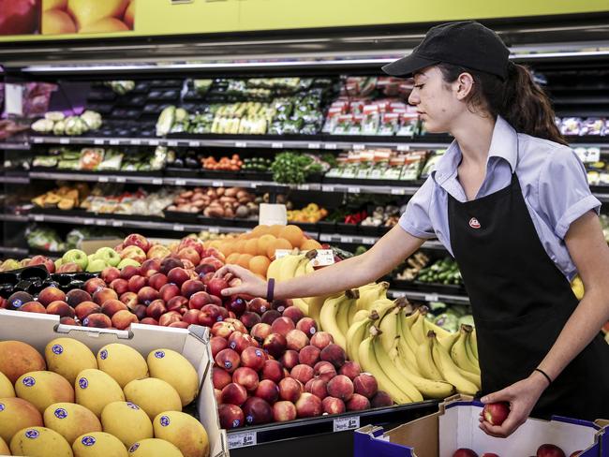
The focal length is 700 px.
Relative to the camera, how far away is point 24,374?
1425 millimetres

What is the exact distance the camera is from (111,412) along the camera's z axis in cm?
136

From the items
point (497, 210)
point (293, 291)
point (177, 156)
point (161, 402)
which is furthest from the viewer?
point (177, 156)

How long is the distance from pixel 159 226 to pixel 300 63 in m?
1.96

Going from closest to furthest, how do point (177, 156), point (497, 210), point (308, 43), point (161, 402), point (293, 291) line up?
point (161, 402)
point (497, 210)
point (293, 291)
point (308, 43)
point (177, 156)

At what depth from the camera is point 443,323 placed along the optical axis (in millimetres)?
5355

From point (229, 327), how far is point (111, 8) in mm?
4713

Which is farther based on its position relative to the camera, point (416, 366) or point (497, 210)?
point (416, 366)

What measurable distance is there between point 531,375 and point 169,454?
0.86m

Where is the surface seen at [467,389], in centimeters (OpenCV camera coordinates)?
(53, 52, 228)

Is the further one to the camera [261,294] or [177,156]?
[177,156]

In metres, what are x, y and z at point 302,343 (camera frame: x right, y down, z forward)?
(-0.01, 0.36, 2.22)

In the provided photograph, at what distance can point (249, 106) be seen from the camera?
6.60 meters

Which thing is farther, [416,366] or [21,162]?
[21,162]

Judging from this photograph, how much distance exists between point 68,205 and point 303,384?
552cm

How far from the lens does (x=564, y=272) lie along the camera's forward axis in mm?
1866

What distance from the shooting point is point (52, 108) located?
7.41 meters

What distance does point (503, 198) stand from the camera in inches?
72.7

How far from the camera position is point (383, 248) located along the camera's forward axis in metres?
2.20

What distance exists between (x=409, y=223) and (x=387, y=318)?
1.46 ft

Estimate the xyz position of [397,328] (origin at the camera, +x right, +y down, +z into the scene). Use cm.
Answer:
(33, 35, 248)

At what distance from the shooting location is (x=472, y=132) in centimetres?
190

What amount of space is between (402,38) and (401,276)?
1.86m
